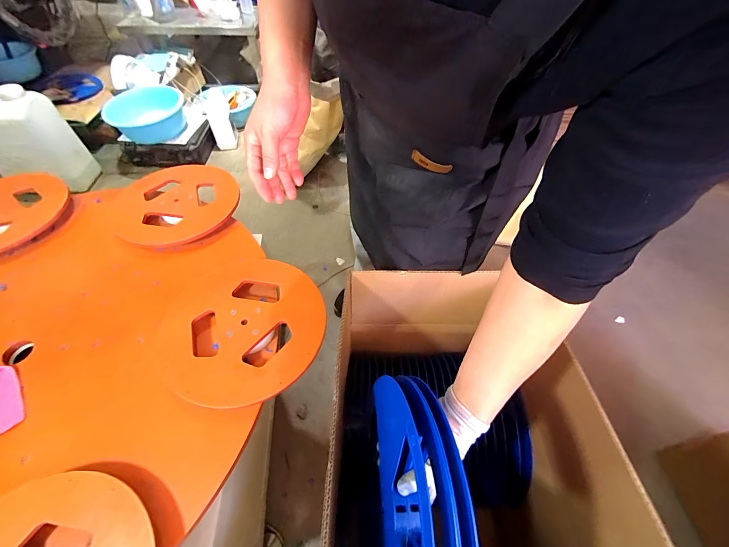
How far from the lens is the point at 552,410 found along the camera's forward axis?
51.6cm

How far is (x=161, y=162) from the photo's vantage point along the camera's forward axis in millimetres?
1521

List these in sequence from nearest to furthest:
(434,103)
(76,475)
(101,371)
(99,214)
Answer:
1. (434,103)
2. (76,475)
3. (101,371)
4. (99,214)

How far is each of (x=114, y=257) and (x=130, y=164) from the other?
1225mm

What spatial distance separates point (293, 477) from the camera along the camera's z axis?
2.810ft

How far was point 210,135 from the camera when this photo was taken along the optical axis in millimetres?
1589

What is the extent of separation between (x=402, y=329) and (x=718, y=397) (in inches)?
43.69

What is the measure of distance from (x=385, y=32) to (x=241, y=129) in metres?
1.806

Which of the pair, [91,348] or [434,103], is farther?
[91,348]

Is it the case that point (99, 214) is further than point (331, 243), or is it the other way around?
point (331, 243)

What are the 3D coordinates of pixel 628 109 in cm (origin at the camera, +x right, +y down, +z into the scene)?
(13.2, -8.2, 15.3)

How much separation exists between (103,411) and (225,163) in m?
1.412

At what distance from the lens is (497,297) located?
33.7cm

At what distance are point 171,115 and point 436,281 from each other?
5.140 feet

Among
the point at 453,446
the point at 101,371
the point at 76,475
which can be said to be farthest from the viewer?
the point at 101,371

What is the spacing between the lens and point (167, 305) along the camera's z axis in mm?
568

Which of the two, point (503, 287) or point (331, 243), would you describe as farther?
point (331, 243)

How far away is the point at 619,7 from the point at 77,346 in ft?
2.503

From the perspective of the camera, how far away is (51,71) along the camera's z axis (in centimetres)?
163.4

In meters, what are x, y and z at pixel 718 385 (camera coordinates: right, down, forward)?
(1.191, 0.377, 1.034)

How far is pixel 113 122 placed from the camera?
4.481ft

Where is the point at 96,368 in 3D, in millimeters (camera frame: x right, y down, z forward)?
(-449, 160, 518)

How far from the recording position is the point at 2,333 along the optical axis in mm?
546
